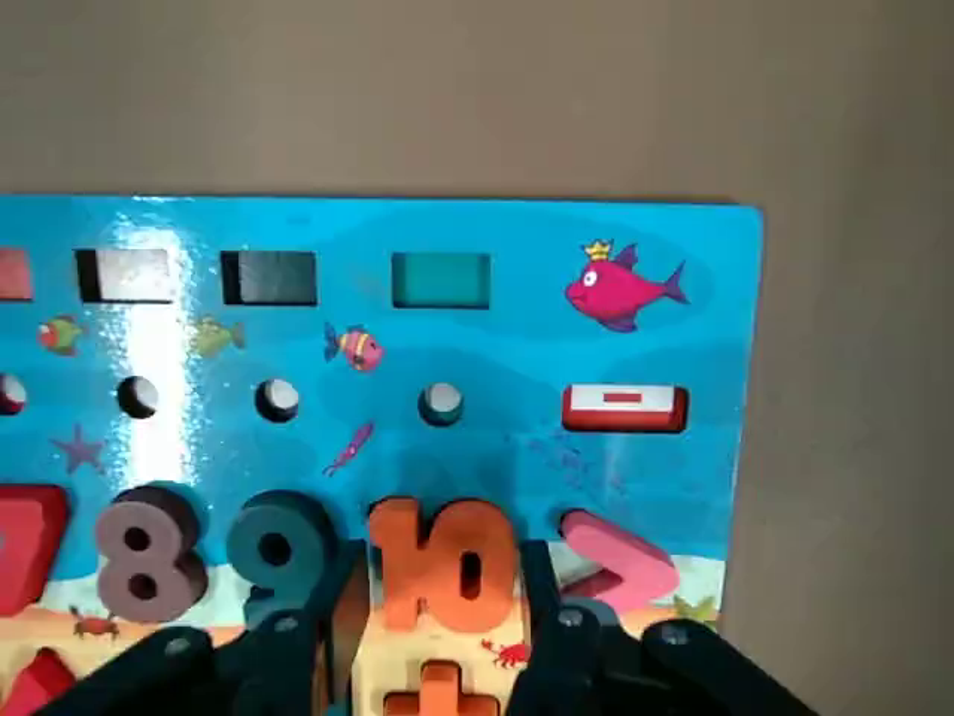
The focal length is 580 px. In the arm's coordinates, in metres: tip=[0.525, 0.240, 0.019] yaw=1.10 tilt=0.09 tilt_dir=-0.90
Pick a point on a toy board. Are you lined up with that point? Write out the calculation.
Toy board: at (534, 358)
Spot straight below the gripper: (448, 556)
Error right in the picture ≈ 0.024 m
Error up in the picture ≈ 0.054 m
Picture right, in the arm's axes = (cos(yaw), sin(yaw)) = (cos(1.10), sin(1.10)) = (0.454, 0.891)
Picture up, in the arm's axes = (-sin(yaw), cos(yaw)) = (-0.891, 0.454)
Move = error right × picture right + error up × picture up = 0.024 × (0.454, 0.891) + 0.054 × (-0.891, 0.454) = (-0.037, 0.046) m
Goal = tip + move = (0.525, 0.240) + (-0.037, 0.046) = (0.488, 0.286) m
Distance to move = √((-0.037)² + 0.046²) = 0.059 m
Lined up (within 0.02 m)? 0.059 ≥ 0.02, so no
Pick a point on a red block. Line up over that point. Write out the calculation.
Red block: at (35, 510)
Spot straight below the gripper: (448, 556)
Error right in the picture ≈ -0.116 m
Error up in the picture ≈ 0.012 m
Picture right, in the arm's axes = (cos(yaw), sin(yaw)) = (cos(1.10), sin(1.10)) = (0.454, 0.891)
Picture up, in the arm's axes = (-sin(yaw), cos(yaw)) = (-0.891, 0.454)
Move = error right × picture right + error up × picture up = -0.116 × (0.454, 0.891) + 0.012 × (-0.891, 0.454) = (-0.063, -0.098) m
Goal = tip + move = (0.525, 0.240) + (-0.063, -0.098) = (0.462, 0.142) m
Distance to move = √((-0.063)² + (-0.098)²) = 0.117 m
Already lined up (within 0.02 m)? 0.117 ≥ 0.02, so no
